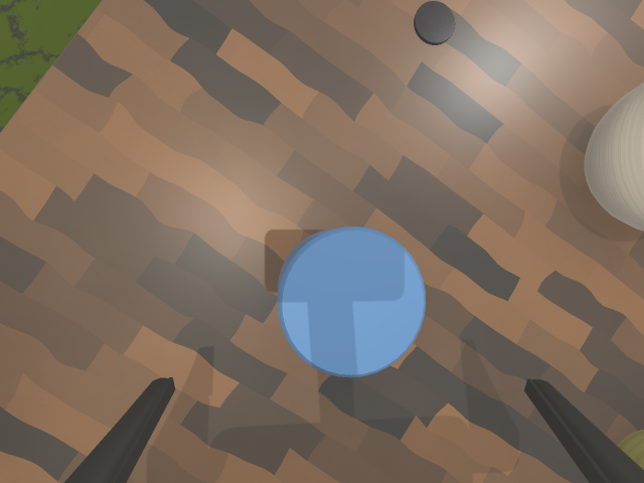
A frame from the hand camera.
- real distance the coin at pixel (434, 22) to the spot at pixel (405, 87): 0.031 m
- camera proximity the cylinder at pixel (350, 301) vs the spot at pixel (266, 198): The cylinder at pixel (350, 301)
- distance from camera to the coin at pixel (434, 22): 0.153 m
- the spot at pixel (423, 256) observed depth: 0.155 m
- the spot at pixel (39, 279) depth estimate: 0.135 m
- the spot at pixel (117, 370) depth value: 0.139 m
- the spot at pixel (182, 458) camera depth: 0.143 m
